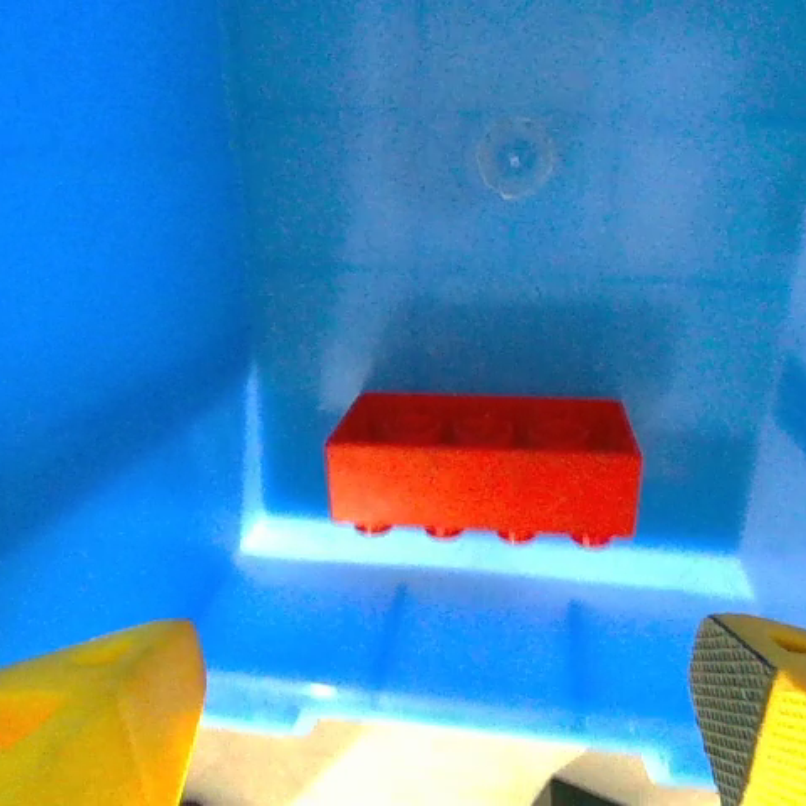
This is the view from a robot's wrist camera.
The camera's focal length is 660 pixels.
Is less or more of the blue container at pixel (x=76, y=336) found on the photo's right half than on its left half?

less

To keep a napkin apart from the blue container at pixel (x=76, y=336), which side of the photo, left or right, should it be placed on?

right

